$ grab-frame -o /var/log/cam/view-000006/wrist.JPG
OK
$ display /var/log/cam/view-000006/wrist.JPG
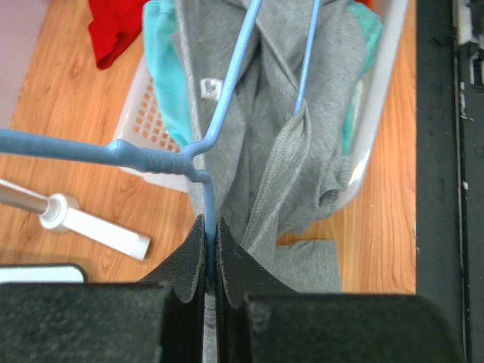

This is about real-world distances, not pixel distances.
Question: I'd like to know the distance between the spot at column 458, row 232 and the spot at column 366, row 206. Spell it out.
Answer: Eighty-two millimetres.

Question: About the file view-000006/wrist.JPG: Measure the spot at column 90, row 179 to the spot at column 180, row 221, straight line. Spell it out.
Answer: One hundred eighty-six millimetres.

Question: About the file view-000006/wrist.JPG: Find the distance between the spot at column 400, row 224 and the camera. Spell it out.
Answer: Three hundred thirty-six millimetres.

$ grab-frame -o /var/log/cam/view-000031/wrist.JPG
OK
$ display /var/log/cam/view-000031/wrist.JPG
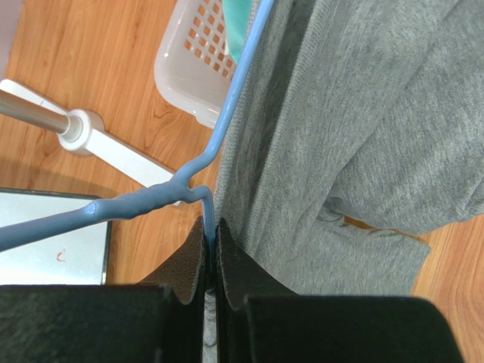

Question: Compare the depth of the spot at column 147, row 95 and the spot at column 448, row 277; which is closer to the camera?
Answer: The spot at column 448, row 277.

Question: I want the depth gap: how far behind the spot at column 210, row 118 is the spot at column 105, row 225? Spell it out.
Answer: One hundred twenty-two millimetres.

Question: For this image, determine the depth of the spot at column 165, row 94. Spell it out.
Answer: Two hundred sixty-seven millimetres.

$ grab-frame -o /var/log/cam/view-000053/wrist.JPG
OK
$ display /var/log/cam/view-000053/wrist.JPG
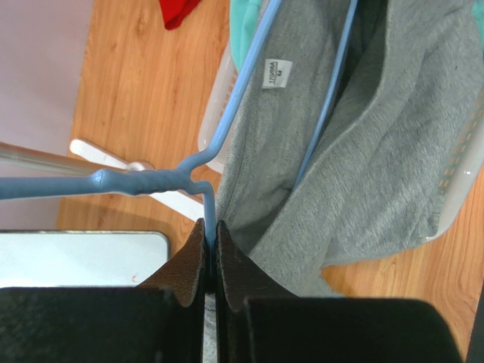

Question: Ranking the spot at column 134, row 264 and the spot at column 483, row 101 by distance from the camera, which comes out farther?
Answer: The spot at column 134, row 264.

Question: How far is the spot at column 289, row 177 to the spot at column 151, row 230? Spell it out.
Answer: Three hundred fifty-four millimetres.

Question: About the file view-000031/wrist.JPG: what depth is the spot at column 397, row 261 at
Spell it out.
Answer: Two hundred seventy-seven millimetres.

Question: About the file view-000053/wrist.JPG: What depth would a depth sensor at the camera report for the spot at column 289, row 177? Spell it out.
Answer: One hundred ninety-four millimetres.

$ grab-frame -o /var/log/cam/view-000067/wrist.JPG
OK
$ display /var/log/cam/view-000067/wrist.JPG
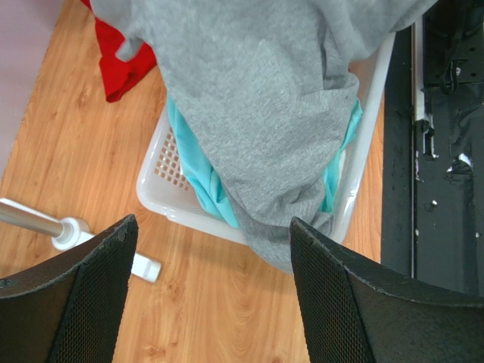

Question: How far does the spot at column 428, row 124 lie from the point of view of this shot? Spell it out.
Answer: Four hundred sixty-two millimetres.

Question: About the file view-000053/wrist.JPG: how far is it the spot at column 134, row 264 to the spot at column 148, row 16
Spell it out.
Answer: Four hundred thirty-six millimetres.

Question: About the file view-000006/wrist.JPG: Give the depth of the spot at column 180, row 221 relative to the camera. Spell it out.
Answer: Four hundred twenty-three millimetres.

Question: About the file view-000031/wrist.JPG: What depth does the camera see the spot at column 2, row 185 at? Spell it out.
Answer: Four hundred ninety-two millimetres.

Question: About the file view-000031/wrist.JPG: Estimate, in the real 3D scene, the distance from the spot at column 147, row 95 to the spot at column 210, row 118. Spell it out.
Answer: One hundred ninety millimetres.

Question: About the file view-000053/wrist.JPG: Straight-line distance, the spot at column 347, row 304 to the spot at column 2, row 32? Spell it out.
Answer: Six hundred ninety-one millimetres.

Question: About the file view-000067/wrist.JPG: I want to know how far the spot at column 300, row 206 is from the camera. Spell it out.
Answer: Three hundred twenty-eight millimetres.

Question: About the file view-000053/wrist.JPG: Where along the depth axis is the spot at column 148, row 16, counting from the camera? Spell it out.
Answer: Five hundred eighty millimetres.

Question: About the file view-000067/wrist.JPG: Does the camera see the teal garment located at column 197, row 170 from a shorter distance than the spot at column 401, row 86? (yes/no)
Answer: Yes.

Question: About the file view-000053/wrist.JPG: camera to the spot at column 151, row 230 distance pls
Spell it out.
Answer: Four hundred ninety-six millimetres.

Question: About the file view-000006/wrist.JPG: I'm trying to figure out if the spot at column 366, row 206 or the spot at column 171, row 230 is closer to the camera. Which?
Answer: The spot at column 366, row 206.

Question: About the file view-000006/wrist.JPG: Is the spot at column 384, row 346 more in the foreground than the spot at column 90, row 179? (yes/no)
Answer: Yes.

